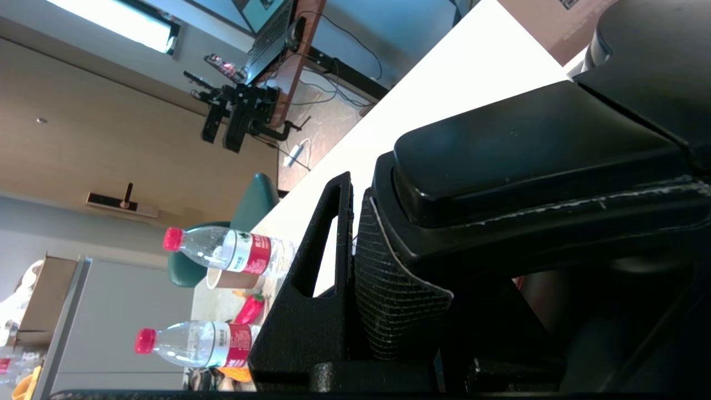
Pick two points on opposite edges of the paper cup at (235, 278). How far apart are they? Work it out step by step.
Physical size ≈ 10.2 cm
Endpoints: (206, 278), (259, 278)
Size in pixels = 259 - 206 = 53 px
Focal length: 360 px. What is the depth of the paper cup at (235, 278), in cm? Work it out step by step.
Distance from the camera = focal length × physical size / size in pixels = 360 × 10.2 / 53 = 69.3 cm
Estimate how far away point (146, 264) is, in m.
2.10
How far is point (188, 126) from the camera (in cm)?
267.1
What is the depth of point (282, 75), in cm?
109.6
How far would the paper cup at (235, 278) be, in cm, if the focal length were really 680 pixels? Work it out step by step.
Distance from the camera = focal length × physical size / size in pixels = 680 × 10.2 / 53 = 130.9 cm
